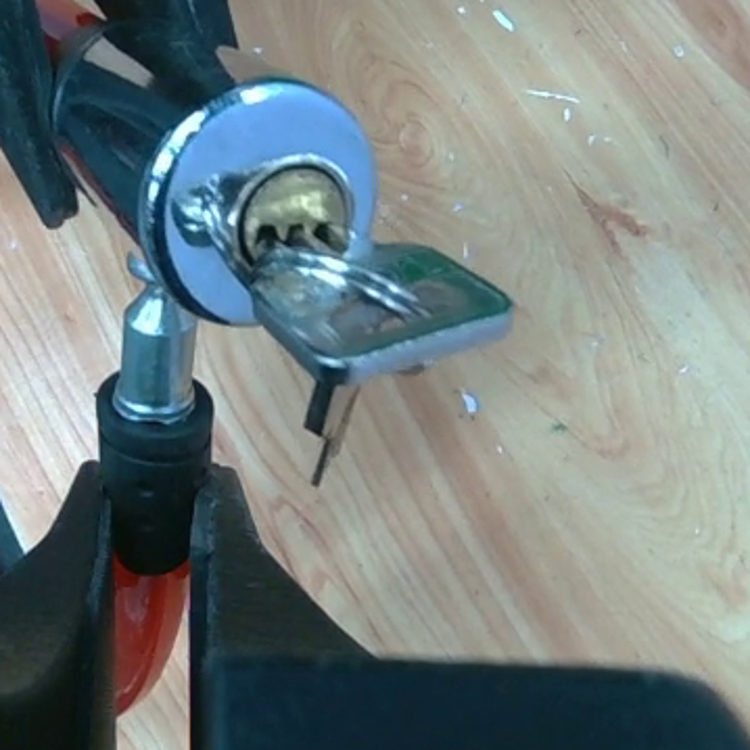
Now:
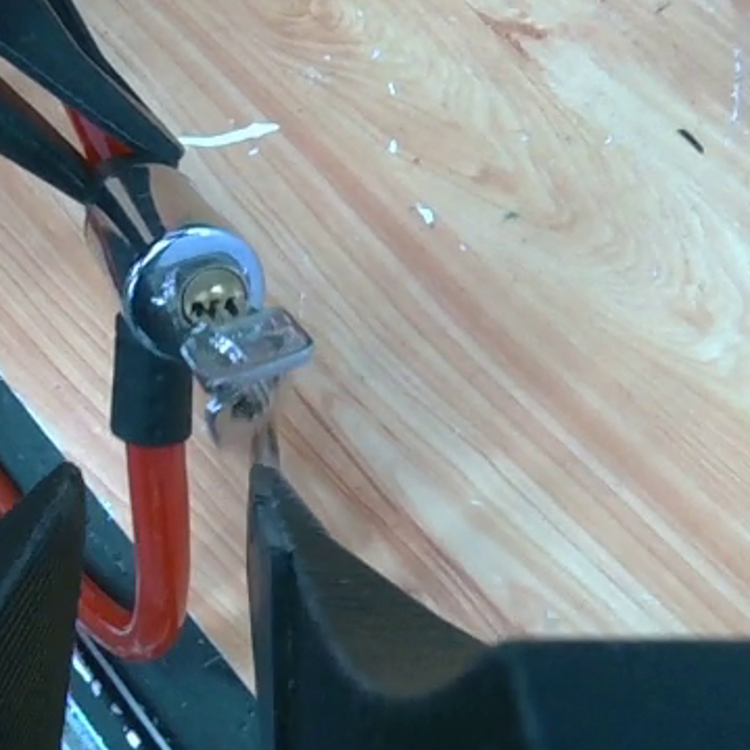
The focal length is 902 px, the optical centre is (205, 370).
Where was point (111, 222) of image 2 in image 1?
moved
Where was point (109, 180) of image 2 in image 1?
moved
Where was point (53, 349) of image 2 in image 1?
[43, 448]
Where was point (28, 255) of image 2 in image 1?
[39, 338]
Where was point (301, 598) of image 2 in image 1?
on the gripper
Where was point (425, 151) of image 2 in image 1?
hidden
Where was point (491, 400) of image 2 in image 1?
[490, 625]
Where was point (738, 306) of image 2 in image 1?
out of view
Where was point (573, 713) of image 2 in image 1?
on the gripper
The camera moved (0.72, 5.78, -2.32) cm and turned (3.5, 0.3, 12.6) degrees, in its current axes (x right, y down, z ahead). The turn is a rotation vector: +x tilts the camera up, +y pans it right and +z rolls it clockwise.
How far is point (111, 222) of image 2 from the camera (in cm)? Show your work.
Match in image 1: it moved, so can't triangulate
Depth by eye ~ 16.9 cm
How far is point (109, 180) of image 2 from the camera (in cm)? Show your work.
Match in image 1: it moved, so can't triangulate
Depth by eye ~ 18.1 cm
